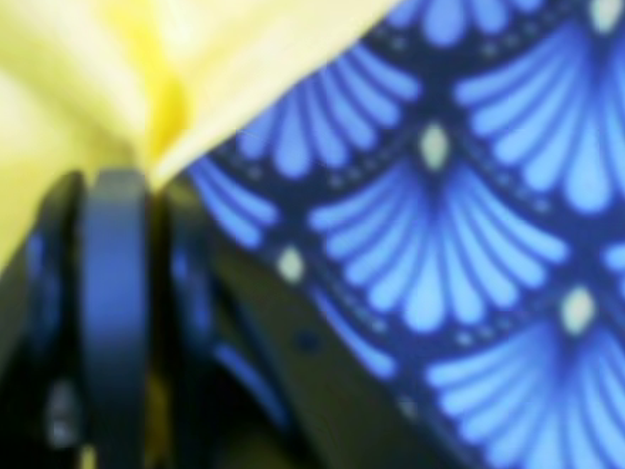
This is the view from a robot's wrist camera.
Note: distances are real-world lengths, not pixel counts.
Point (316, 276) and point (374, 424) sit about 4.1cm from each other.
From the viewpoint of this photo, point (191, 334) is 8.9cm away.
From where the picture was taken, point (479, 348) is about 11.3cm away.
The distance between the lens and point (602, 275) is 11.1cm.
